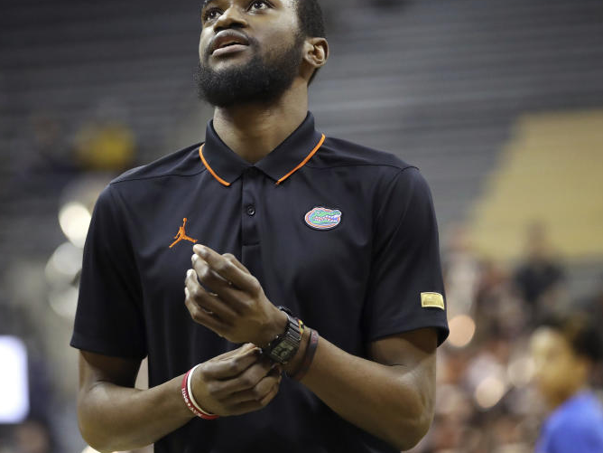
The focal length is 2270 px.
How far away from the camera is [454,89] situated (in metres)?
31.9

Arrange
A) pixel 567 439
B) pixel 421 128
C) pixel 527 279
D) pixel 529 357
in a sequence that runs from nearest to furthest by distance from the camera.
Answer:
pixel 567 439 < pixel 529 357 < pixel 527 279 < pixel 421 128

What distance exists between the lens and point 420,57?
32.8 meters

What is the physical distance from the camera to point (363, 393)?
415 centimetres

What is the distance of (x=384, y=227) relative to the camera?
14.8ft

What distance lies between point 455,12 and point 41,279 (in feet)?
25.3

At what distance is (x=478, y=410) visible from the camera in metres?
17.3

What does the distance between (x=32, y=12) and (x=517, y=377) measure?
2269 centimetres

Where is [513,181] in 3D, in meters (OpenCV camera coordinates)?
(2.72, -0.58, 29.21)

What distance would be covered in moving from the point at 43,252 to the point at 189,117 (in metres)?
4.52

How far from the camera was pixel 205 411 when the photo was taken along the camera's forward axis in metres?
4.13

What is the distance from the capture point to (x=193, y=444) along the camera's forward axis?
4.36 metres

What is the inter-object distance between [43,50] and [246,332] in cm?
3466

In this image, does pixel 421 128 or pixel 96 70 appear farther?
pixel 96 70

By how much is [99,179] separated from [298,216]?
23448mm

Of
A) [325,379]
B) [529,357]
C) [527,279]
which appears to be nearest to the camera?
[325,379]

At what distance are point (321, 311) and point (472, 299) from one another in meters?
15.9

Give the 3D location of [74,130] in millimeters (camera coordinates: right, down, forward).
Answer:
(-3400, -1433, 33866)

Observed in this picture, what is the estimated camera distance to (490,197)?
29038mm

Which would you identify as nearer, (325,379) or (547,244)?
(325,379)

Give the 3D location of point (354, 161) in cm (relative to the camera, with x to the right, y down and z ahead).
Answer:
(11, -13, 469)

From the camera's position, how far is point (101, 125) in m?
31.3

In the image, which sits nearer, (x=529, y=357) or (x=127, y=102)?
(x=529, y=357)
